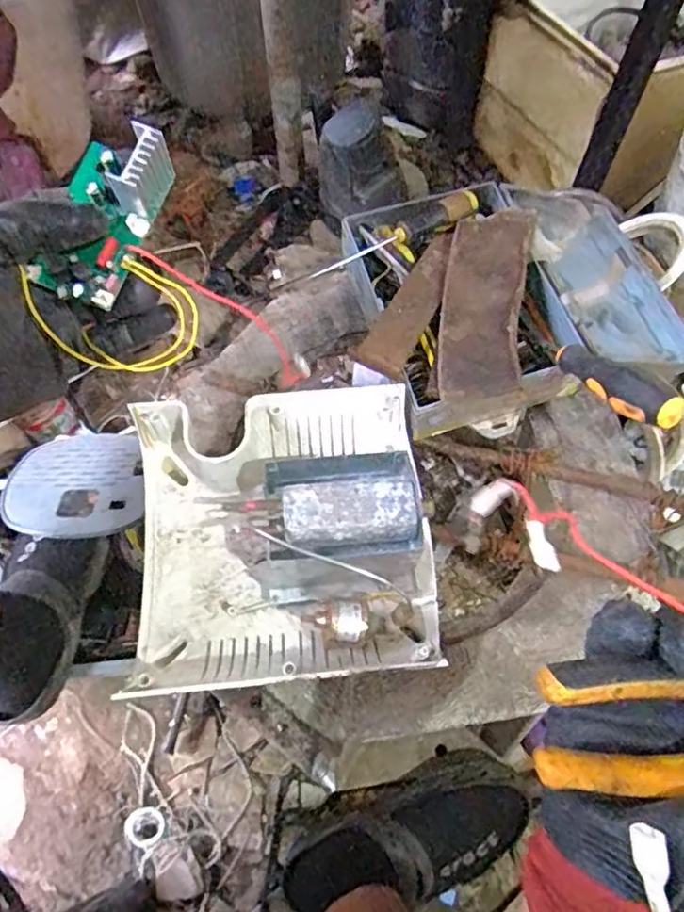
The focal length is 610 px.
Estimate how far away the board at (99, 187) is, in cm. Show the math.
Edges: (149, 126), (63, 299)
Physical span ~ 10.4 cm
Span in pixels = sqrt((149 - 63)**2 + (299 - 126)**2) = 193 px
Distance from the camera = focal length * physical span / span in pixels = 610 * 10.4 / 193 = 32.9 cm
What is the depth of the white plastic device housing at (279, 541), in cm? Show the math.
Edges: (144, 541), (432, 541)
Physical span ~ 21.0 cm
Span in pixels = 432 - 144 = 288 px
Distance from the camera = focal length * physical span / span in pixels = 610 * 21.0 / 288 = 44.5 cm
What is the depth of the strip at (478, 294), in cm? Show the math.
Edges: (493, 214), (476, 401)
Physical span ~ 15.6 cm
Span in pixels = sqrt((493 - 476)**2 + (401 - 214)**2) = 188 px
Distance from the camera = focal length * physical span / span in pixels = 610 * 15.6 / 188 = 50.6 cm
